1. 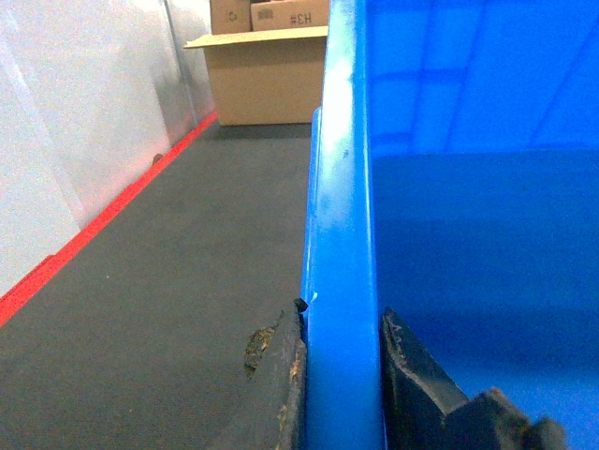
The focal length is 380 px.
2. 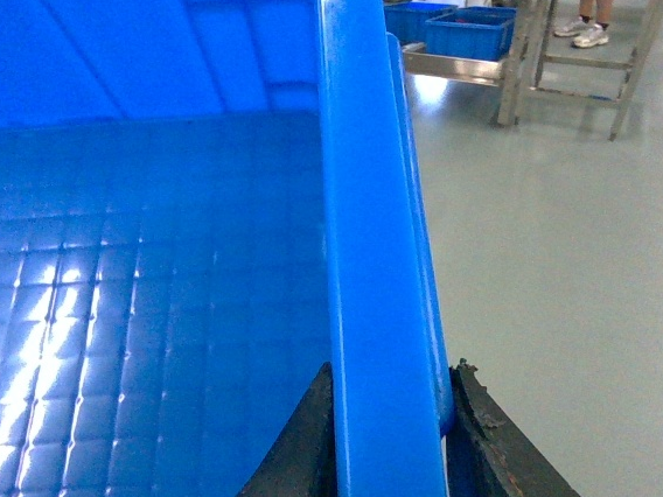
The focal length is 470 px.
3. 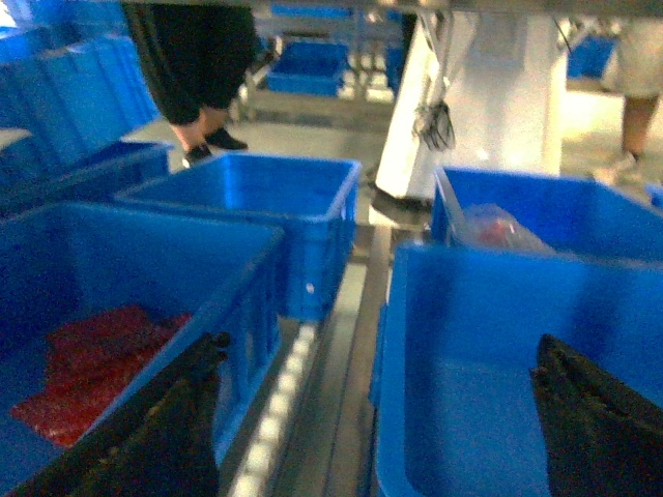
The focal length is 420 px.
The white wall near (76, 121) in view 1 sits 717 mm from the camera.
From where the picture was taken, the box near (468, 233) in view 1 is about 279 mm away.
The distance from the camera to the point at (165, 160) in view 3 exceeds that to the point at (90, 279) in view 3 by 360 mm.
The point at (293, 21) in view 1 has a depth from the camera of 1002 mm.
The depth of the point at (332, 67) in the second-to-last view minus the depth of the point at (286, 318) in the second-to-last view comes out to -142 mm.
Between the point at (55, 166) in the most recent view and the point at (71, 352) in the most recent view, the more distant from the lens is the point at (55, 166) in the most recent view.
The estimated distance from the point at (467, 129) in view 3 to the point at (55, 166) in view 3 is 982 mm.
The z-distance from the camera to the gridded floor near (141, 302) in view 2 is 248 mm.
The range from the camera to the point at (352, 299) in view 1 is 92 mm.
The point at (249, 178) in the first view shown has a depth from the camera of 829 mm.
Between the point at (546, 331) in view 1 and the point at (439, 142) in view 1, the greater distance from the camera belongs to the point at (439, 142) in view 1.
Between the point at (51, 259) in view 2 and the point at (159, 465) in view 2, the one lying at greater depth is the point at (51, 259) in view 2.
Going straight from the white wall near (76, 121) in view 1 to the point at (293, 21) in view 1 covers 606 mm.
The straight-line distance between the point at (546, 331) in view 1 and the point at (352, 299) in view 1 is 210 mm.
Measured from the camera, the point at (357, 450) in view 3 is 399 mm away.
